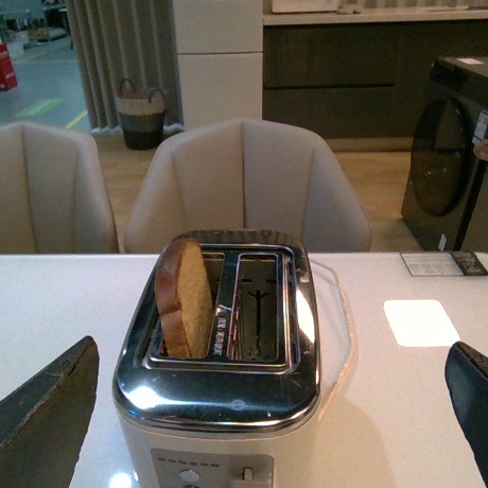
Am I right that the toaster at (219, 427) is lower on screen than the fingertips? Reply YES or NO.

YES

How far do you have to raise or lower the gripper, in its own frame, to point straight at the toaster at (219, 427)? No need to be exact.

6in down

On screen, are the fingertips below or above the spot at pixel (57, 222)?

below

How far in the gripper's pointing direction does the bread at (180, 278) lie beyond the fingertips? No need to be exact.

8in

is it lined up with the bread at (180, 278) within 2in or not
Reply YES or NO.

NO

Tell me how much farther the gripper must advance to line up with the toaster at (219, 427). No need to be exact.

4in

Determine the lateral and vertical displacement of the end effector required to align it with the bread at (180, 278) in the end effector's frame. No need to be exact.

2in left and 4in down

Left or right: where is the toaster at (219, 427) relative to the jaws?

left

